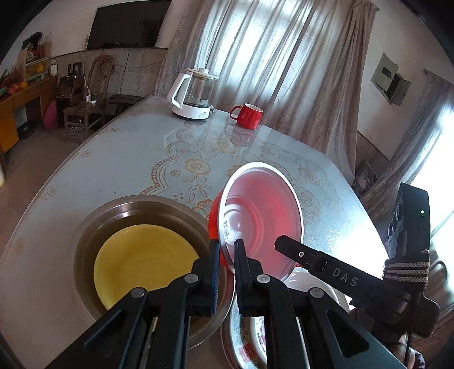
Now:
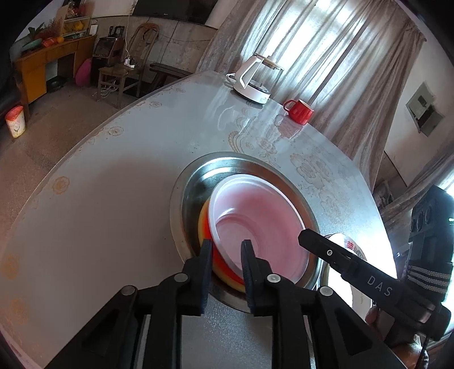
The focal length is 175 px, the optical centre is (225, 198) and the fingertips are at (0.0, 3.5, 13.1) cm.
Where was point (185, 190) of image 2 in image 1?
[77, 246]
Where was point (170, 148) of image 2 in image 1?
[93, 198]
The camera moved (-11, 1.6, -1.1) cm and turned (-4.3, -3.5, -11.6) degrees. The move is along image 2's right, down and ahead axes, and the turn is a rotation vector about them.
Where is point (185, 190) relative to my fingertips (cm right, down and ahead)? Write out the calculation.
In image 1: (77, 246)
Lens distortion: too large to triangulate
Depth by eye ~ 14.4 cm
Right of the camera = (x - centre x) * depth / focal length = (185 - 225) * 14.4 / 175 = -3.3 cm
Down from the camera = (y - centre y) * depth / focal length = (190 - 198) * 14.4 / 175 = -0.7 cm
Offset = (right, down, depth) - fingertips = (-3.3, -0.7, 14.4) - (0.0, 3.5, 13.1) = (-3.3, -4.2, 1.3) cm
Is that point where the fingertips would close? no
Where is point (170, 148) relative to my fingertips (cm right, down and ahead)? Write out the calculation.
In image 1: (93, 198)
Lens distortion: too large to triangulate
Depth by eye ~ 24.0 cm
Right of the camera ~ -8.0 cm
Down from the camera ~ -7.2 cm
Offset = (right, down, depth) - fingertips = (-8.0, -7.2, 24.0) - (0.0, 3.5, 13.1) = (-8.0, -10.7, 10.9) cm
Is that point where the fingertips would close? no
